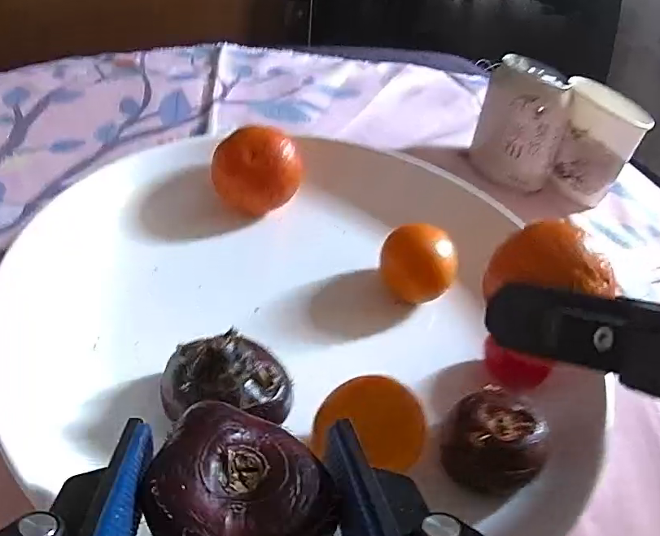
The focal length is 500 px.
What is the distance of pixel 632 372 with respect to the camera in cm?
9.8

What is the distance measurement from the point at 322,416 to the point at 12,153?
0.946 feet

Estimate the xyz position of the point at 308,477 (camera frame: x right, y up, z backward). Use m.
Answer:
(-0.004, -0.045, -0.102)

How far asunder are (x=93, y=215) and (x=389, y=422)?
164 millimetres

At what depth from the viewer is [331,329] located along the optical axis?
0.215 m

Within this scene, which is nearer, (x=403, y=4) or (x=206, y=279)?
(x=206, y=279)

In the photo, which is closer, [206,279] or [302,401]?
[302,401]

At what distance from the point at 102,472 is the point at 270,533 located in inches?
1.44

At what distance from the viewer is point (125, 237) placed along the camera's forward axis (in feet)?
0.742

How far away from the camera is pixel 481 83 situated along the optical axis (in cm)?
53.1

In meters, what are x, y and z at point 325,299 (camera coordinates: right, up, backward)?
(-0.002, -0.014, -0.227)

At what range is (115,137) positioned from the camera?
321 mm

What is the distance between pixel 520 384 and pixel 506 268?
0.074 meters

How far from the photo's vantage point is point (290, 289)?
229 millimetres

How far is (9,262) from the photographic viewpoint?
0.550 ft

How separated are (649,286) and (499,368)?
185mm

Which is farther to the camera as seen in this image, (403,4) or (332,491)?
(403,4)

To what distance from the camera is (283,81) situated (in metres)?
0.425

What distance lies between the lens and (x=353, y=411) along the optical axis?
147mm

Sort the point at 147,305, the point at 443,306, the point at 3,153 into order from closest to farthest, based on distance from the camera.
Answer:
the point at 147,305
the point at 443,306
the point at 3,153

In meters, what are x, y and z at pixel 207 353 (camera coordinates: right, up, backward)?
(-0.039, -0.027, -0.154)

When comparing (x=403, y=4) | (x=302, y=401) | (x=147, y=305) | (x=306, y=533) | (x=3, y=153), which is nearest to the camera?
(x=306, y=533)

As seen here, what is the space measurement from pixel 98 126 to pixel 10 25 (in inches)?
29.57
